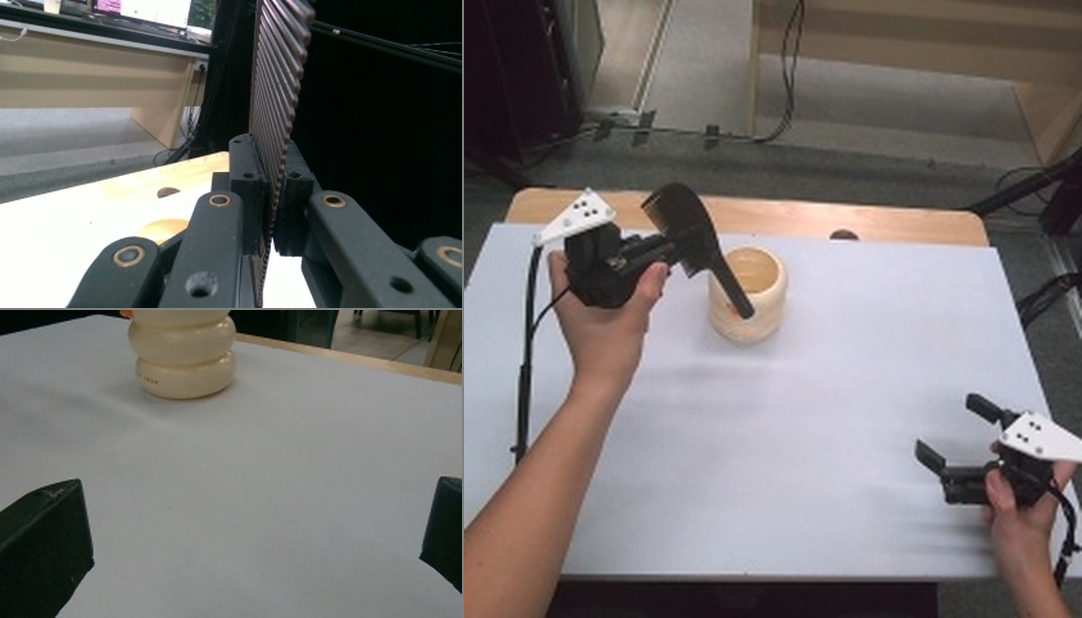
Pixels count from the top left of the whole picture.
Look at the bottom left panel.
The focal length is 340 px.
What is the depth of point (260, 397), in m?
0.332
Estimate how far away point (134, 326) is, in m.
0.302
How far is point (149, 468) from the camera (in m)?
0.242
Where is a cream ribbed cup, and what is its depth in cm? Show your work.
Pixel: (182, 352)
Opposite edges: (137, 355), (232, 355)
Size in pixels = 232 − 137 = 95 px
True size ≈ 8.9 cm
Depth = focal length × true size / size in pixels = 340 × 8.9 / 95 = 31.9 cm
